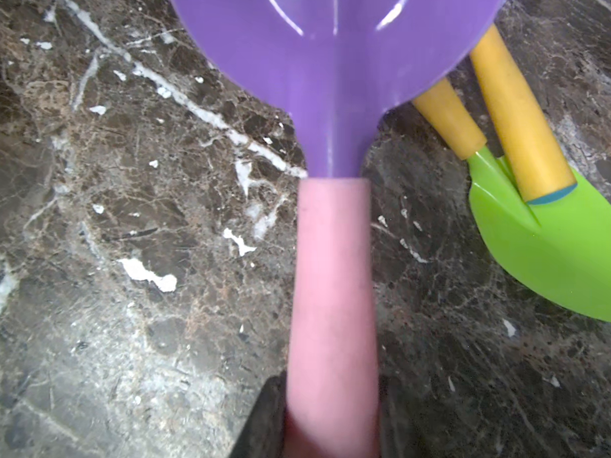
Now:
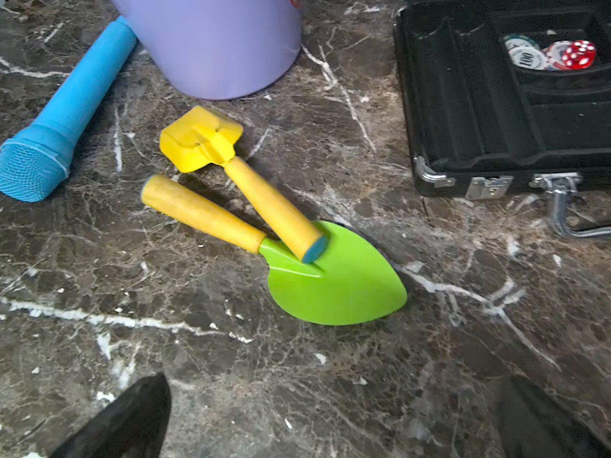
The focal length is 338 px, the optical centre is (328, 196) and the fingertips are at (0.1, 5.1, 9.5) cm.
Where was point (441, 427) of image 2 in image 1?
out of view
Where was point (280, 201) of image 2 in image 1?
[536, 113]
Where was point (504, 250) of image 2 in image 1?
out of view
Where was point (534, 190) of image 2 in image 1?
out of view
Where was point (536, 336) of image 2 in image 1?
out of view
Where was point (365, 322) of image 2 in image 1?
[576, 314]
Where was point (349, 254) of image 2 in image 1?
[580, 220]
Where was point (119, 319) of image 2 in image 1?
[266, 152]
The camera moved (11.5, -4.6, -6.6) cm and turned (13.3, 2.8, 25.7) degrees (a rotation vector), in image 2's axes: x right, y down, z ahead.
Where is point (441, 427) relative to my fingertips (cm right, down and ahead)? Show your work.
Same point in image 1: out of view, so can't triangulate
Estimated depth ≈ 20.4 cm
Right of the camera ≈ 6.9 cm
Down from the camera ≈ 13.0 cm
Offset = (right, down, depth) − fingertips = (6.9, 13.0, 20.4) − (0.1, 5.1, 9.5) = (6.8, 7.9, 10.9) cm
Between the fingers? no
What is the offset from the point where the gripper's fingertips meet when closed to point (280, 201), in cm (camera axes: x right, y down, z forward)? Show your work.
Same point in image 1: (536, 113)
Lens distortion: small
Without the rotation = (536, 113) rotated by (-13.3, -2.8, -25.7) degrees = (469, 120)
Disparity in x = 469 − 280 = 189 px
Pixels from centre = 469 − 328 = 141 px
Depth = (focal length × move right − pixels from centre × move ahead) ÷ disparity = (338 × 11.5 − 141 × (-6.6)) ÷ 189 = (3887 − (-930.6)) ÷ 189 = 4817.6 ÷ 189 = 25.5 cm
Right of the camera = (x − centre x) × depth ÷ focal length = (280 − 328) × 25.5 ÷ 338 = -3.6 cm
Down from the camera = (y − centre y) × depth ÷ focal length = (201 − 196) × 25.5 ÷ 338 = 0.4 cm
Offset = (right, down, depth) − fingertips = (-3.6, 0.4, 25.5) − (0.1, 5.1, 9.5) = (-3.7, -4.7, 16.0) cm
Between the fingers? no
